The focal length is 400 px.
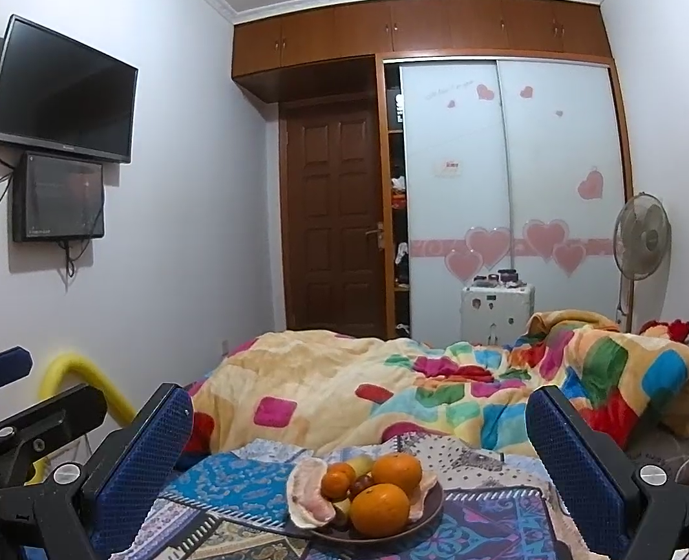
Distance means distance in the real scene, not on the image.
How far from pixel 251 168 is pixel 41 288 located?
6.333 feet

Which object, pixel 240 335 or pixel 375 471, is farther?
pixel 240 335

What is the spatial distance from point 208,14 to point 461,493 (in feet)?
8.866

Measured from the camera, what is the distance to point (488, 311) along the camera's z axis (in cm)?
186.4

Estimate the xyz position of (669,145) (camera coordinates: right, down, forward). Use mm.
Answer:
(1609, -672, 1412)

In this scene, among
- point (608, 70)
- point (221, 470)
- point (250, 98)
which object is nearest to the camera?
point (221, 470)

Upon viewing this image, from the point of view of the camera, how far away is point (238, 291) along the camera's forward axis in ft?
8.467

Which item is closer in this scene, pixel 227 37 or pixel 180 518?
pixel 180 518

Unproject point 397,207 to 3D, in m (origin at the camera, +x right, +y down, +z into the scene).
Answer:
(0.314, -0.430, 2.333)

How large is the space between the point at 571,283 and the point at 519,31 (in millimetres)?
1582

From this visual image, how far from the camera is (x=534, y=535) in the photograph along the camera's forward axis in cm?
34.5

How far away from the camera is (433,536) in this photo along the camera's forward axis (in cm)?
38.2

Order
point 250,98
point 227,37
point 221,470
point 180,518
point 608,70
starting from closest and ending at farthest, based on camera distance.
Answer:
1. point 180,518
2. point 221,470
3. point 608,70
4. point 227,37
5. point 250,98

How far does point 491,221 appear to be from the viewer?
85.46 inches

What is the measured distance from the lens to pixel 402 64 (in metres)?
2.204

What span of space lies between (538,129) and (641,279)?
3.430 ft

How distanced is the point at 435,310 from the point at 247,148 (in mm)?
1726

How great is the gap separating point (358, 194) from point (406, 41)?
46.23 inches

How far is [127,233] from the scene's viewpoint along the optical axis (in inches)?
61.28

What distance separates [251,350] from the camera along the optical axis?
1.082 meters

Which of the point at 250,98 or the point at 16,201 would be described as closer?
the point at 16,201

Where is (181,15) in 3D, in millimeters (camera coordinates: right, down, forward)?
(-932, -1486, 1757)

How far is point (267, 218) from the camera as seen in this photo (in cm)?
306.1
